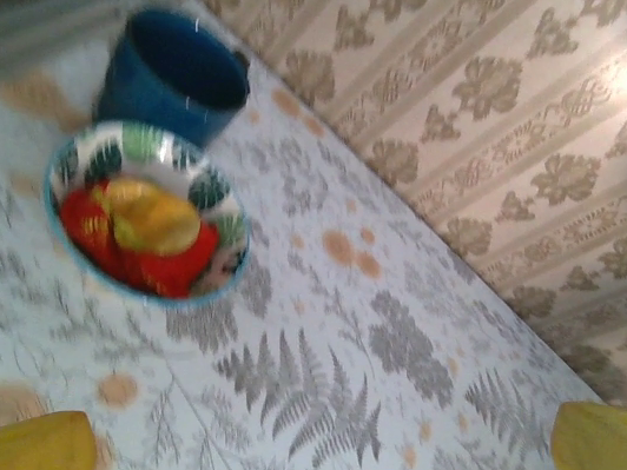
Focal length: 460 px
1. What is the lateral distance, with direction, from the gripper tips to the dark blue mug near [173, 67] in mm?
left 106
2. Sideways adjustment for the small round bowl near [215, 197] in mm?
left 70
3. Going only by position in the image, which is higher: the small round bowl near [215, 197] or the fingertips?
the small round bowl near [215, 197]
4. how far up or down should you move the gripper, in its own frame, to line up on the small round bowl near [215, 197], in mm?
down 26
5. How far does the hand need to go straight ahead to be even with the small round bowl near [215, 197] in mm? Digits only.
235
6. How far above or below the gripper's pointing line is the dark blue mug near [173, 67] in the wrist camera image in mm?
up 54
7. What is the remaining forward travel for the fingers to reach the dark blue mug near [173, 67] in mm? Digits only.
299
